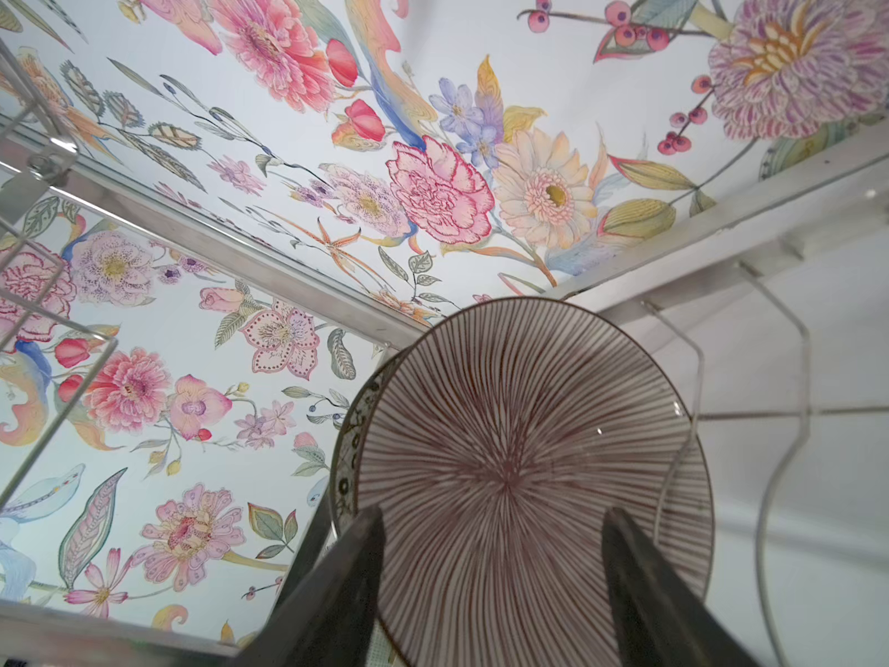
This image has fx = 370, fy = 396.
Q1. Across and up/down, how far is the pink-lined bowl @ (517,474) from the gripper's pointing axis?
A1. right by 14 mm and down by 38 mm

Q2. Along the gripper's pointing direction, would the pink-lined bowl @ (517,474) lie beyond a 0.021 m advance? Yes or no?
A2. yes

